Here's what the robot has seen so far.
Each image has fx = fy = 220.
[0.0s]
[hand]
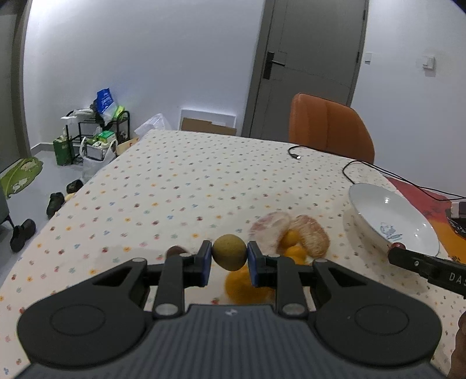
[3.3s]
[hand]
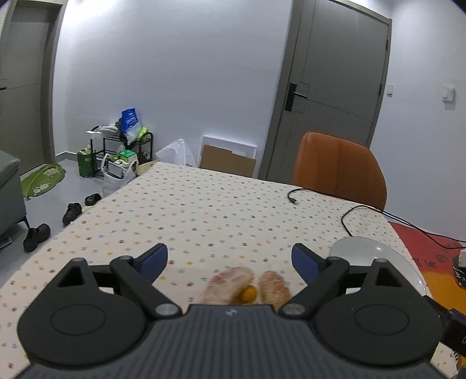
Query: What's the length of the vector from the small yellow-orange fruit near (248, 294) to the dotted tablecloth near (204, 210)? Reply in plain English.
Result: distance from the small yellow-orange fruit near (248, 294) to the dotted tablecloth near (204, 210) is roughly 21.1 cm
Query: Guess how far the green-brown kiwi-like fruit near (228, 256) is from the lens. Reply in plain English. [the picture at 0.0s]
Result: Relative to the camera, the green-brown kiwi-like fruit near (228, 256) sits at a depth of 13.2 cm.
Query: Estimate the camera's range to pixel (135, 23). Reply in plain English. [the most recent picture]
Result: The distance from the camera to pixel (135, 23) comes out to 136.2 cm.
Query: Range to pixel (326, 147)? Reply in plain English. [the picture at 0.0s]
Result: The distance between the lens and pixel (326, 147) is 75.9 cm.
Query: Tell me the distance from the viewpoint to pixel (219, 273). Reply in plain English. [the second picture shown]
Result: Along the camera's viewing axis, pixel (219, 273) is 25.7 cm out.
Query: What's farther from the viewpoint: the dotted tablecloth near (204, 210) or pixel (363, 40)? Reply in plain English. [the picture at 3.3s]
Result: Between the dotted tablecloth near (204, 210) and pixel (363, 40), the object deeper in the scene is pixel (363, 40).
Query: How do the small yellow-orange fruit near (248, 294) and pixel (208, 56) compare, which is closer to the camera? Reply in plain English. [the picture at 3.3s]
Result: Looking at the small yellow-orange fruit near (248, 294) and pixel (208, 56), the camera sits closer to the small yellow-orange fruit near (248, 294).
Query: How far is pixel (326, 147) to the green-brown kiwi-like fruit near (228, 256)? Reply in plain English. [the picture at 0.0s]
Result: A straight line from pixel (326, 147) to the green-brown kiwi-like fruit near (228, 256) would be 75.7 cm long.
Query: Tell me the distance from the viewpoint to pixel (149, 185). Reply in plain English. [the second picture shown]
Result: The distance from the camera to pixel (149, 185) is 46.7 cm.
